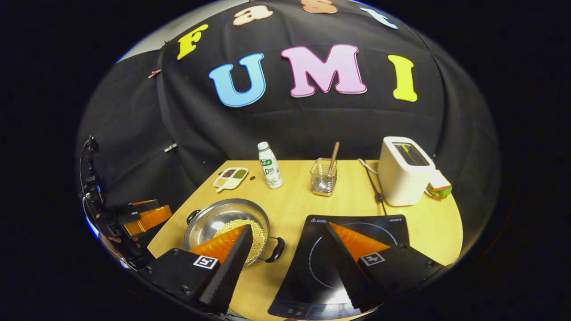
Prompt: Who is nearer to the camera, the point at column 326, row 117 or the point at column 172, row 186? Return JSON.
Response: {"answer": "point at column 326, row 117"}

Prompt: farther from camera: the point at column 373, row 237 or the point at column 337, row 166? Return JSON.
Response: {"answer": "point at column 337, row 166"}

Prompt: The point at column 213, row 112 further away than the point at column 186, row 157? Return JSON.
Response: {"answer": false}

Prompt: is the point at column 391, row 102 closer than 25 cm to the camera
Return JSON.
Response: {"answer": false}

Prompt: Give the 3D distance separating the point at column 213, row 112 and the point at column 172, row 186. Use cm. No need to be exact. Return JSON.
Response: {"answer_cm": 72}

Prompt: How far from the point at column 373, row 237 is the point at column 326, row 117? Use cm. No need to be exact. Return JSON.
Response: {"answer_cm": 62}

